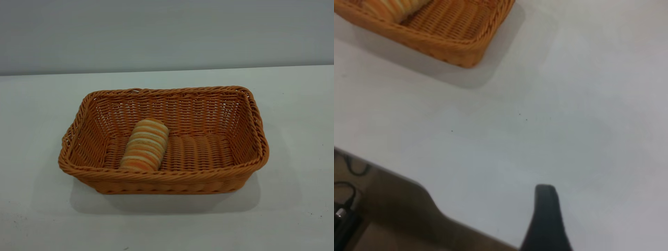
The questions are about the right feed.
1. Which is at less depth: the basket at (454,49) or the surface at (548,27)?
The basket at (454,49).
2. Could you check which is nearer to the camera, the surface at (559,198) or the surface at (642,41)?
The surface at (559,198) is closer to the camera.
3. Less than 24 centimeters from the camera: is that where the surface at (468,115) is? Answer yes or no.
No
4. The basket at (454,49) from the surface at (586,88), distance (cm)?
Straight line: 22.0 centimeters.
